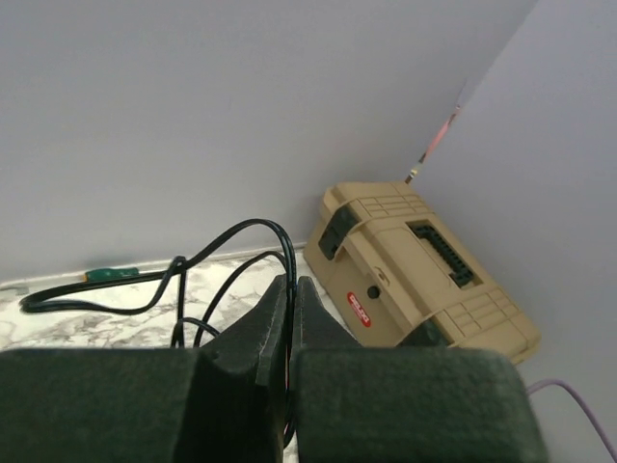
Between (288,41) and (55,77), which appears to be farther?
(288,41)

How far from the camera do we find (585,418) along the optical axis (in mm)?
711

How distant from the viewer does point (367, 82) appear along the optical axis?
64.3 cm

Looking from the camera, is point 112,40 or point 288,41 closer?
point 112,40

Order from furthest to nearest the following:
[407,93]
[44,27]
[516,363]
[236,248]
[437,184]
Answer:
[437,184]
[236,248]
[407,93]
[516,363]
[44,27]

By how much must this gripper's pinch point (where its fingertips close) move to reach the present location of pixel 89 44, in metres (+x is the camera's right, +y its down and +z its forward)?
(-0.233, -0.225, 0.254)

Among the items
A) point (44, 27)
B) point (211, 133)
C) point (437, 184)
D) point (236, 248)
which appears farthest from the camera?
point (437, 184)

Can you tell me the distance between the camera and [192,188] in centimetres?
62.7

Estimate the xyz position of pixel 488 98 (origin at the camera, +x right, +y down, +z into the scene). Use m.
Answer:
(0.372, -0.289, 0.790)

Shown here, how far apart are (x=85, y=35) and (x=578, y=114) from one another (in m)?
0.768

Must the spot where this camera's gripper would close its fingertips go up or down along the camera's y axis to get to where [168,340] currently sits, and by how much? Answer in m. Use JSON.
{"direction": "down", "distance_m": 0.152}

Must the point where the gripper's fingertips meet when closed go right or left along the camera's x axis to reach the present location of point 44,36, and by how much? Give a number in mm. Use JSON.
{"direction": "left", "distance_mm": 264}

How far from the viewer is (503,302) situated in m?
0.681

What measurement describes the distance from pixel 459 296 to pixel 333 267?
0.251 m

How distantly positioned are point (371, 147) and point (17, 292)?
67.0 cm

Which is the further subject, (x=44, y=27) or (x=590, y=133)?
(x=590, y=133)

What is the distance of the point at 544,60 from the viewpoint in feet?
2.298

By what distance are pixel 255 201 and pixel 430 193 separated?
0.447 metres

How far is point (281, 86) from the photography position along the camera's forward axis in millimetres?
561

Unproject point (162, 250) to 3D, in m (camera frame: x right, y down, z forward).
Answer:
(-0.280, 0.026, 0.708)

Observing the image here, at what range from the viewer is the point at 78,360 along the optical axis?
0.033 meters

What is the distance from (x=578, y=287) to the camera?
0.697 meters

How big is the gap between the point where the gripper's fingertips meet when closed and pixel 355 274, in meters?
0.580

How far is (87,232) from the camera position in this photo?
0.592 m

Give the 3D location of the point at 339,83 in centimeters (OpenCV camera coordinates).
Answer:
(4.6, -24.8, 61.3)

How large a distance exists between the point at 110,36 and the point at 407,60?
46.3 centimetres

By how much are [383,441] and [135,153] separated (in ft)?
1.885
